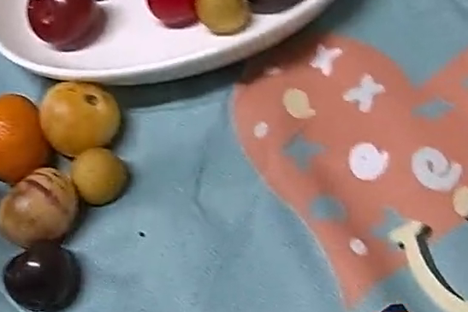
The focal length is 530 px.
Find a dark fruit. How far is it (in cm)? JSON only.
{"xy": [42, 278], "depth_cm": 21.1}
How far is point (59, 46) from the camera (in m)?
0.309
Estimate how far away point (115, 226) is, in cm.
23.5
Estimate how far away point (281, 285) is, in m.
0.198
